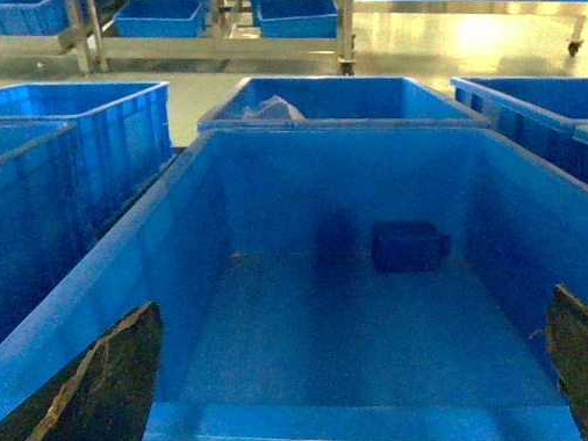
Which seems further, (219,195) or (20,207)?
(219,195)

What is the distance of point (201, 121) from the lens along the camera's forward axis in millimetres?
565

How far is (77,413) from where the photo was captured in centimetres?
7.3

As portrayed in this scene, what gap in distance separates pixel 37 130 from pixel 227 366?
1.267 feet

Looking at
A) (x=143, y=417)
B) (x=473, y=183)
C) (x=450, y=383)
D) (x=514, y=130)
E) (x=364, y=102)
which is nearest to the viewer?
(x=143, y=417)

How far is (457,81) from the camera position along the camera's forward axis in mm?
910

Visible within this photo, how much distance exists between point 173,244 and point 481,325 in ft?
0.99

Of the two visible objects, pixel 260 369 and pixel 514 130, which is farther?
pixel 514 130

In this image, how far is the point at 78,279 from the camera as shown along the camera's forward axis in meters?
0.23

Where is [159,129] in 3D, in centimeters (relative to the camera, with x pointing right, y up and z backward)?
(-26.9, 18.4, -94.5)

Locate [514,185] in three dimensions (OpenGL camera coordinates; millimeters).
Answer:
(209, 34, -436)

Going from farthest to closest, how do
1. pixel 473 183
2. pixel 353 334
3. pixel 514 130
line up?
pixel 514 130, pixel 473 183, pixel 353 334

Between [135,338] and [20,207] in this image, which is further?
[20,207]

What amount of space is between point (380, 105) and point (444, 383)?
0.70 metres

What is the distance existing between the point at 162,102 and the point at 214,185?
1.757 ft

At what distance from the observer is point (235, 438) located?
0.14 m

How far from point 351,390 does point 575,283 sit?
0.639ft

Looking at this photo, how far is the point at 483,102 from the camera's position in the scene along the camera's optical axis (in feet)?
2.64

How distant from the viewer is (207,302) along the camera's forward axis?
0.48 metres

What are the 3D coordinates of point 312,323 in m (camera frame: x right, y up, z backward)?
(0.018, -0.102, -0.468)

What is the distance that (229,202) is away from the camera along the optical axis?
562mm

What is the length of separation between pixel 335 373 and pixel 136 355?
1.138 ft

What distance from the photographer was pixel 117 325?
0.09 meters
